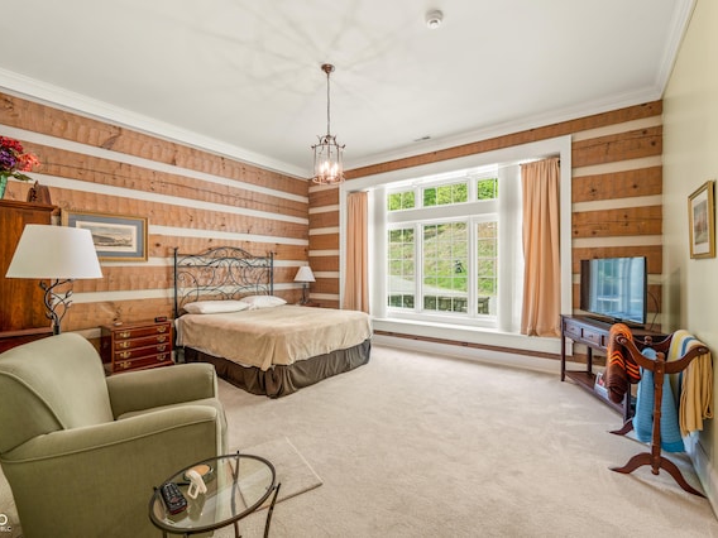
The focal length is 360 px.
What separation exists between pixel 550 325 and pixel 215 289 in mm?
4388

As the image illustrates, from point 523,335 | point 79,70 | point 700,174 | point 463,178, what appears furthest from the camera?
point 463,178

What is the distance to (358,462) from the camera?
2419 mm

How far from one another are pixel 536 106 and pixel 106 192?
4.87 m

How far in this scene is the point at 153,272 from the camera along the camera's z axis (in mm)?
4572

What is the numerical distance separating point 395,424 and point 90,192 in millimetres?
3963

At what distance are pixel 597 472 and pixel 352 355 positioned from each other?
2.74m

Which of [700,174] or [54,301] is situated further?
[54,301]

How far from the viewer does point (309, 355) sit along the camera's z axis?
380cm

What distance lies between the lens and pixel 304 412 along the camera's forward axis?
3.21 m

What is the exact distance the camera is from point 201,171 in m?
5.07

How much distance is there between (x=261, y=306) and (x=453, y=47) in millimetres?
3836

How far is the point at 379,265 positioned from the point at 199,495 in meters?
4.63

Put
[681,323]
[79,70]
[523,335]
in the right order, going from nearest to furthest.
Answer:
[681,323]
[79,70]
[523,335]

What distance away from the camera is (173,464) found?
1634 mm

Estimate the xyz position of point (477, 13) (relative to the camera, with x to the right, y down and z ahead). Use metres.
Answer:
(0.85, -1.84, 2.59)

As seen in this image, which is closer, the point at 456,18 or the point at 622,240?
the point at 456,18

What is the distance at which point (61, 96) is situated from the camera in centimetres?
379

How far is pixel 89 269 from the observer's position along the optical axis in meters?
2.53

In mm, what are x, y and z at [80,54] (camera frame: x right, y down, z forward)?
(-2357, -1817, 3217)

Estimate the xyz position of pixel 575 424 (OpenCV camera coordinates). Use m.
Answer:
(1.75, 1.26, 2.85)

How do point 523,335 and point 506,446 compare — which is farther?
point 523,335

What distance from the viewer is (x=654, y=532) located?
1.76 m
